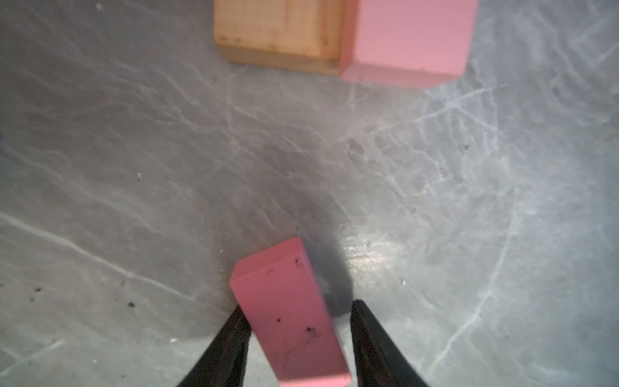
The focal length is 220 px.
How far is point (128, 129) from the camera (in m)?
0.079
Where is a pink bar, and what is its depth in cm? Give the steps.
Pixel: (274, 285)
Opposite edges: (256, 336), (327, 308)
Apparent size = sqrt((327 - 256)^2 + (336 - 308)^2) = 76 px
True size ≈ 2.9 cm
Depth = focal length * true size / apparent size = 220 * 2.9 / 76 = 8.4 cm
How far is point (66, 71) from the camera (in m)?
0.074
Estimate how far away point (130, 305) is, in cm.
9.3
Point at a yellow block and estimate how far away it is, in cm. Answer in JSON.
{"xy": [287, 34], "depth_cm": 6.2}
